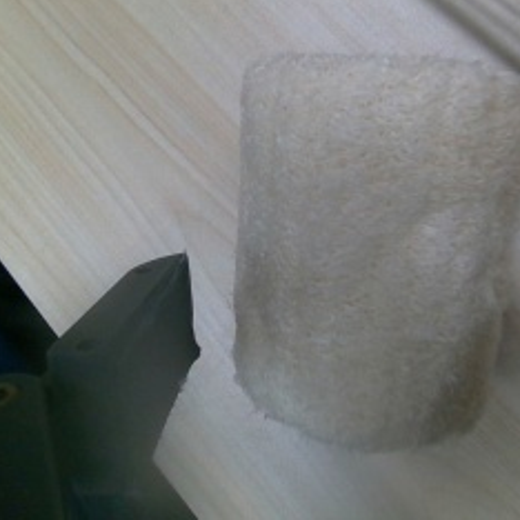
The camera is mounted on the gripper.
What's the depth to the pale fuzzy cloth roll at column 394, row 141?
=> Maybe 83 millimeters.
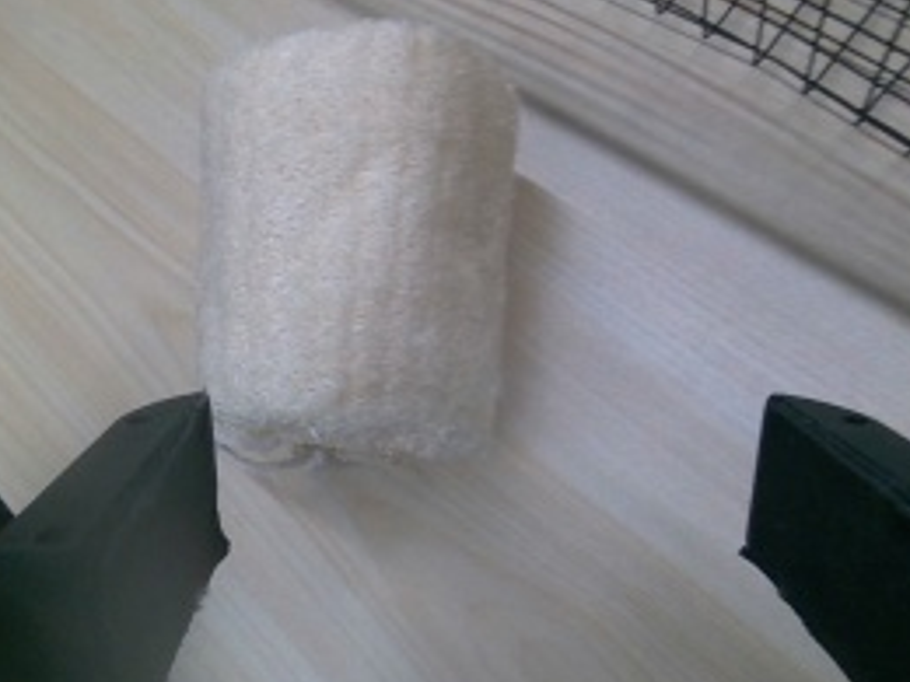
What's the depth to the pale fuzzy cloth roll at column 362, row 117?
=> Maybe 135 millimeters.
